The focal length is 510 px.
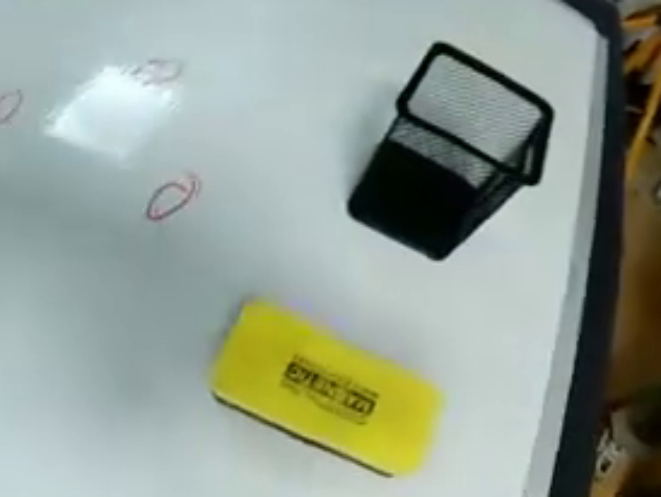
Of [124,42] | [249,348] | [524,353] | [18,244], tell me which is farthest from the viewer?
[124,42]

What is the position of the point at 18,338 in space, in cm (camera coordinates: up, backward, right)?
(-3.4, -23.5, -17.0)

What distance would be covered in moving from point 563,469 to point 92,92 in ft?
1.329

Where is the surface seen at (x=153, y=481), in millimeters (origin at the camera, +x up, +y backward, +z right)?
(-104, -218, -90)

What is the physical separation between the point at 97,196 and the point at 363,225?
0.164m

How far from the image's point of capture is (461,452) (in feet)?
0.849

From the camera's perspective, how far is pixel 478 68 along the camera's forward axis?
268 mm

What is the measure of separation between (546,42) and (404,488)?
490 mm

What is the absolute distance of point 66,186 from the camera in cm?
28.3

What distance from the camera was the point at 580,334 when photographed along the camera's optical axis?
320 millimetres

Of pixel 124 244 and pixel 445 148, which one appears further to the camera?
pixel 124 244

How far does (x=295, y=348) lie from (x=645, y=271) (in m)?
1.688

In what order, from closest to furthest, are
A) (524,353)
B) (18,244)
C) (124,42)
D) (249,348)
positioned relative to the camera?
(249,348) → (18,244) → (524,353) → (124,42)

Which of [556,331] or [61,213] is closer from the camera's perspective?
[61,213]

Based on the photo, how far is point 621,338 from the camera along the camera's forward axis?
135.7 centimetres

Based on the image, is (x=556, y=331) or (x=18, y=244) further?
(x=556, y=331)

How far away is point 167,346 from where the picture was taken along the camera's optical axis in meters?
0.252

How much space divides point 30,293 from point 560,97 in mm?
467

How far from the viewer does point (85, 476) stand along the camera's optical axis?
21.1 cm

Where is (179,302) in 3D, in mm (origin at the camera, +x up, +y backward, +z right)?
(-25, -265, -81)

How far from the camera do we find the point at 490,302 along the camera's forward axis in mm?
311

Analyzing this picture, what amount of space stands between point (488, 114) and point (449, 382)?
160 millimetres

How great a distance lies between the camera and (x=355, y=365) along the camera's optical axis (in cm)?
24.2
